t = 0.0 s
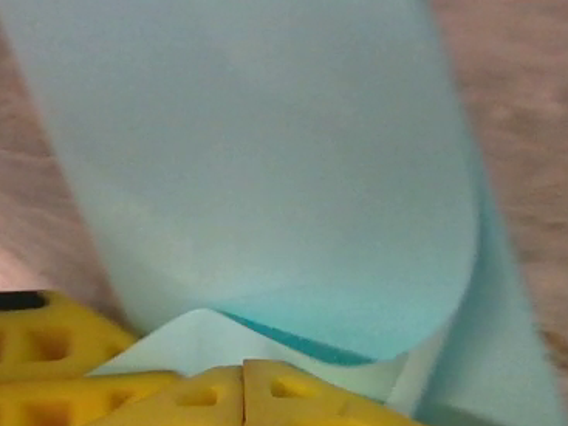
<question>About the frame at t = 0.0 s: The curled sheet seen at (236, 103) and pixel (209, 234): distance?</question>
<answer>0.029 m</answer>
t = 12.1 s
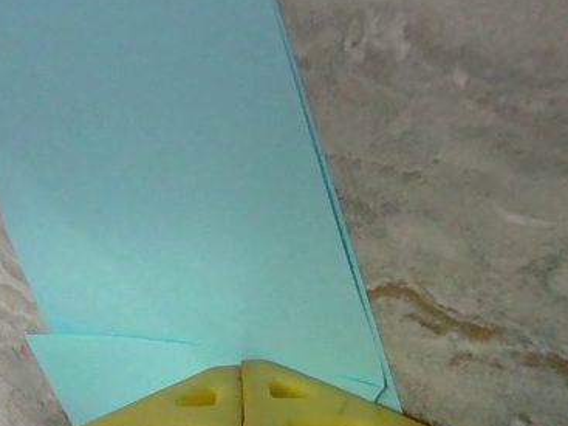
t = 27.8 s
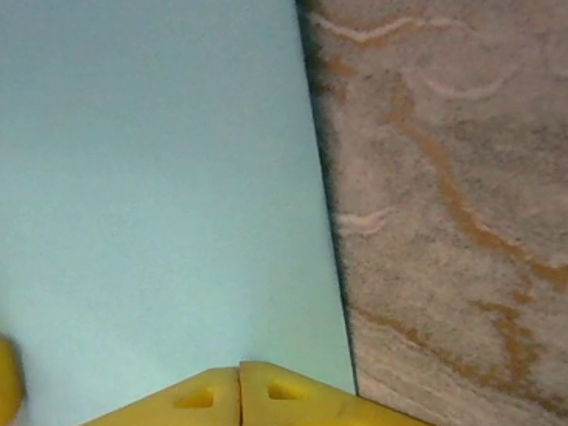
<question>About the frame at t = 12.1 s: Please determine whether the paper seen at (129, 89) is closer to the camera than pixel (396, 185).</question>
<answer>no</answer>
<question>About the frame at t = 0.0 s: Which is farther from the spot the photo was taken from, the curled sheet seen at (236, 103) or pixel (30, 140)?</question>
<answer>pixel (30, 140)</answer>
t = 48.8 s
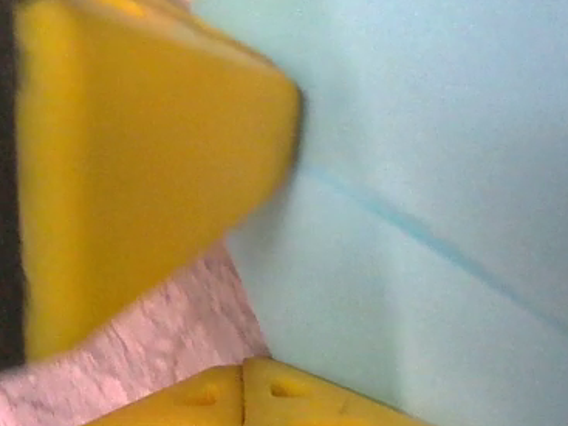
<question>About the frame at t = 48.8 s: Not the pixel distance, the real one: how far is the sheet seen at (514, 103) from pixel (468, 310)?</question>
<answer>0.025 m</answer>
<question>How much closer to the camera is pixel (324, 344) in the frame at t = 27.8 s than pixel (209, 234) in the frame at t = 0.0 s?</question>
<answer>0.036 m</answer>
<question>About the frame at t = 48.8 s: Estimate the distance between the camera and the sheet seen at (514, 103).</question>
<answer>0.063 m</answer>
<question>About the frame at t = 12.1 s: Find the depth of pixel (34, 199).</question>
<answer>0.131 m</answer>
